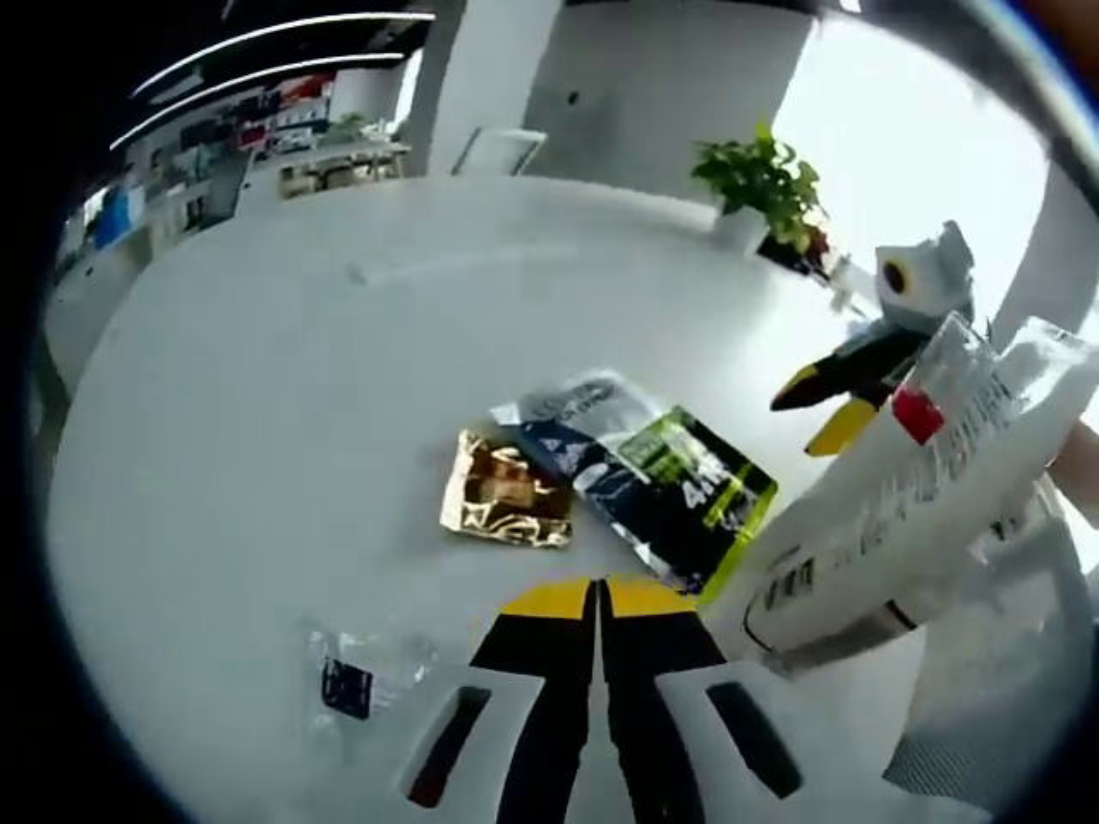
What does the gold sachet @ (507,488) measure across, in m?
about 0.063 m

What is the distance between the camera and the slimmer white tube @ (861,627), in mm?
about 90 mm

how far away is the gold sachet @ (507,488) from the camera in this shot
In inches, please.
about 7.0 in

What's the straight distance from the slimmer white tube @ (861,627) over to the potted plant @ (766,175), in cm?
about 93.4 cm

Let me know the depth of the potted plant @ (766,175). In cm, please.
about 64.7 cm

